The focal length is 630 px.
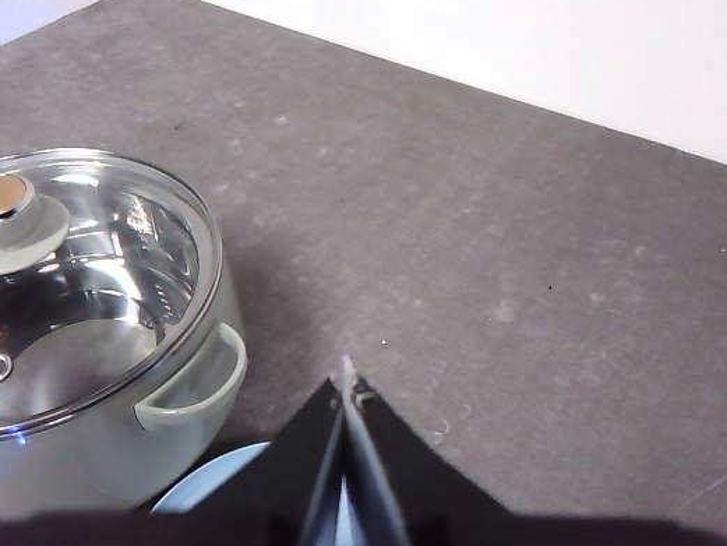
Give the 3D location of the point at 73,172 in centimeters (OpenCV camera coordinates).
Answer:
(-21.1, -7.3, 45.3)

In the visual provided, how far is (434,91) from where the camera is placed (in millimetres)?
824

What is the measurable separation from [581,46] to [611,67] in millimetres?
43

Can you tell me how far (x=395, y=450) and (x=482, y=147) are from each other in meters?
0.68

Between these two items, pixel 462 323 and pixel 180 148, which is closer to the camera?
pixel 462 323

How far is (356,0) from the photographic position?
85.7 cm

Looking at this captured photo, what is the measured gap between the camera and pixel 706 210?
2.191 feet

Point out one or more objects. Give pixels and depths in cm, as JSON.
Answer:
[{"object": "steamer", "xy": [152, 412], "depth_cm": 33.9}]

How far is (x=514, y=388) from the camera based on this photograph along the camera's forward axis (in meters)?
0.51

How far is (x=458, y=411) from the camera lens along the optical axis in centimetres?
48.9

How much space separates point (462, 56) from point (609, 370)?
1.569 ft

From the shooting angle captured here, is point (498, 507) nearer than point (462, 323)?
Yes

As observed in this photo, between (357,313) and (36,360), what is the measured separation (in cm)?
26.2

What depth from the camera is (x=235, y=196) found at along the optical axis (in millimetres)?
660

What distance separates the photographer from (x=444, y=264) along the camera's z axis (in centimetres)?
60.0

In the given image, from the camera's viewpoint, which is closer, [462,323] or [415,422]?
[415,422]

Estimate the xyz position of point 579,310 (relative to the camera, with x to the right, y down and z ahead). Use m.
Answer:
(0.192, 0.033, 0.565)

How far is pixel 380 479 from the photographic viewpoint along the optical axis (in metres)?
0.09
